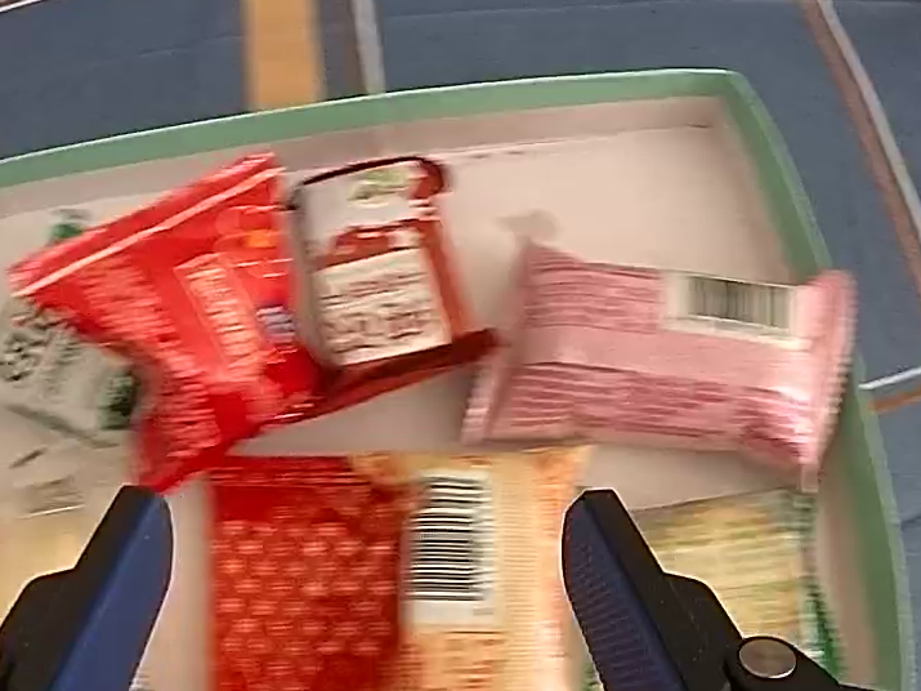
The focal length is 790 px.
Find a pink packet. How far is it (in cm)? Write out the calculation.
Pixel: (656, 362)
Endpoints: (650, 446), (671, 273)
Size in pixels = sqrt((671 - 650)^2 + (446 - 273)^2) = 174 px
Physical size: about 4.7 cm
Distance from the camera = focal length * physical size / size in pixels = 790 * 4.7 / 174 = 21.3 cm
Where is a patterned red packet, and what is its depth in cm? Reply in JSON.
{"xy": [300, 659], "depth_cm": 19.9}
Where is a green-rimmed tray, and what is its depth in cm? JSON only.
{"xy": [783, 184], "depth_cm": 22.8}
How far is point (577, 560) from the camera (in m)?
0.105
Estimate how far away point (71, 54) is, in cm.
30.7
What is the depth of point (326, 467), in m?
0.221
